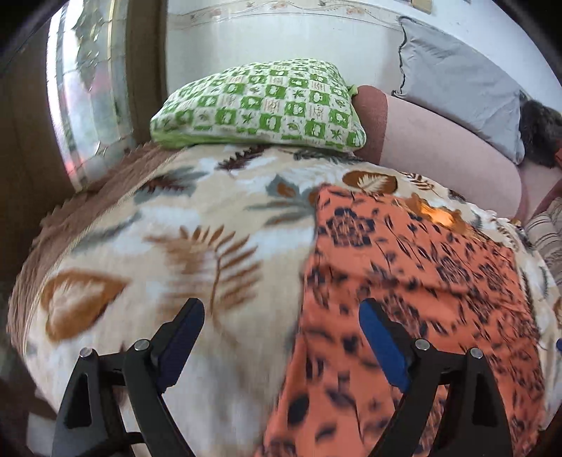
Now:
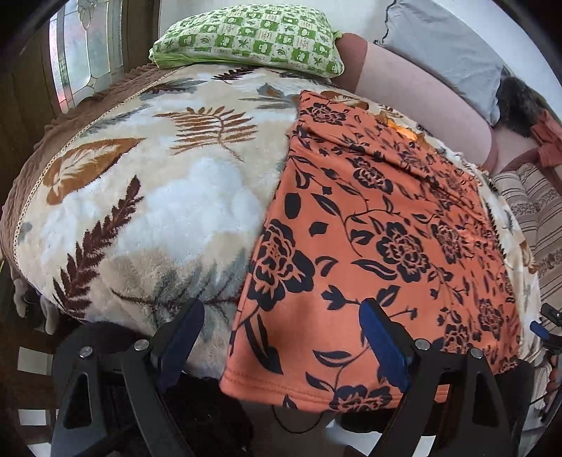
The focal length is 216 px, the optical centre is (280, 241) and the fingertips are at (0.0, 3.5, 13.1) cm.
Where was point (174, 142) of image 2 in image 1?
[161, 298]
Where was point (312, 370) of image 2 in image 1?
out of view
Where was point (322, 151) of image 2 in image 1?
[343, 307]
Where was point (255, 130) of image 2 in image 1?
[259, 275]
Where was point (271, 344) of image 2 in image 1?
out of view
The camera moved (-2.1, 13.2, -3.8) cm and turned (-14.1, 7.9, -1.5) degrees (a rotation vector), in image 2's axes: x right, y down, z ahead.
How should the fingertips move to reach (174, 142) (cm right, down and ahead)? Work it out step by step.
In image 1: (161, 298)
Lens distortion: too large to triangulate
Depth by eye ≈ 22.3 cm
Right of the camera ≈ -13.0 cm
Down from the camera ≈ -12.2 cm
From the fingertips = (right, down, depth) - fingertips = (-13.0, -12.2, 22.3) - (0.0, 3.5, 13.1) = (-13.0, -15.7, 9.2) cm
Is that point where the fingertips would close? no
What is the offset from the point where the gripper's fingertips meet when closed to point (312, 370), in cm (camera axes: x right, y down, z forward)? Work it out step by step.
In image 1: out of view, so can't triangulate
Depth by eye ≈ 14.8 cm
Right of the camera ≈ 2.5 cm
Down from the camera ≈ 10.2 cm
From the fingertips = (right, down, depth) - fingertips = (2.5, 10.2, 14.8) - (0.0, 3.5, 13.1) = (2.5, 6.7, 1.7) cm
Is that point where the fingertips would close? no
